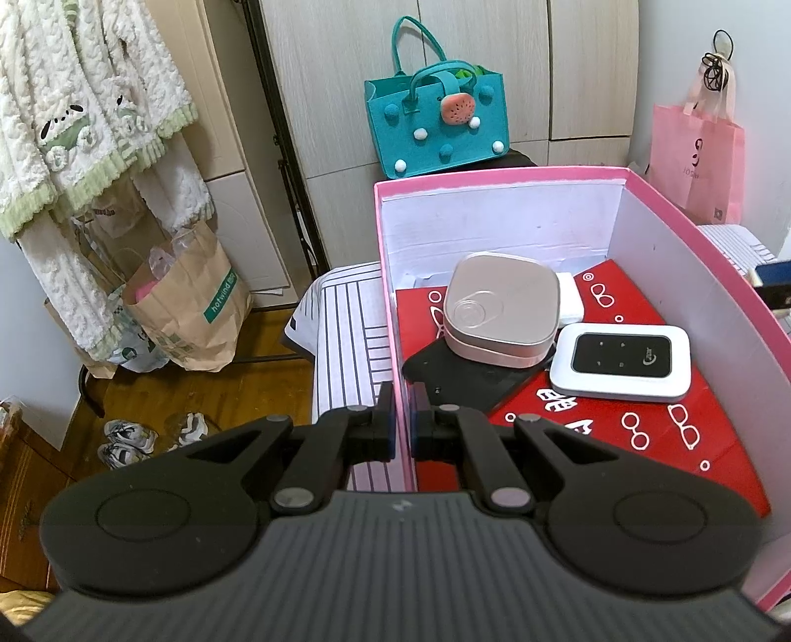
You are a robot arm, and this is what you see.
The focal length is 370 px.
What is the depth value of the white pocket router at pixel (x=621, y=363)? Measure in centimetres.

20.5 cm

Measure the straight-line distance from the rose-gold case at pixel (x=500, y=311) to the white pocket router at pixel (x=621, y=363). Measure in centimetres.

8.9 cm

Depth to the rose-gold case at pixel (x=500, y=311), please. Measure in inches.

8.7 in

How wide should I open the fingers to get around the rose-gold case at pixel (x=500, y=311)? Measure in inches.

2.9 in

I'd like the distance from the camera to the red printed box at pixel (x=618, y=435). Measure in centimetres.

18.7 cm

